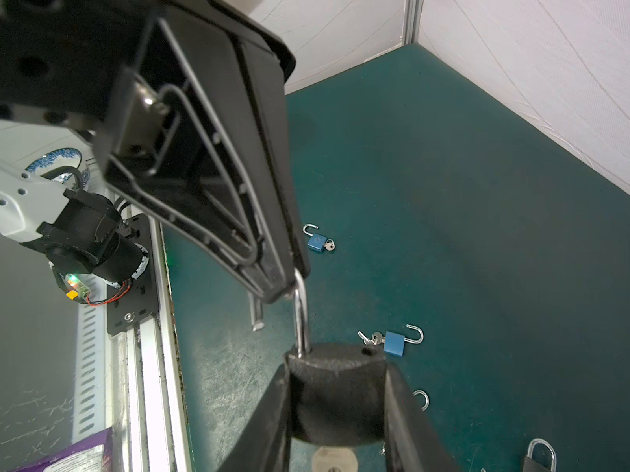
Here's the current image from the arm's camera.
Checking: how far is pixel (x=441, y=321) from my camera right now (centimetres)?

34.9 cm

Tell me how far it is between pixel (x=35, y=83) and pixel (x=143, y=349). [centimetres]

40.9 cm

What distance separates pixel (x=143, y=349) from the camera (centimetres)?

40.4 cm

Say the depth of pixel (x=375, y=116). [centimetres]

56.6 cm

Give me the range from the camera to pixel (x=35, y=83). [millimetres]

80 mm

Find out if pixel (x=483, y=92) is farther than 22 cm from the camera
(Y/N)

Y

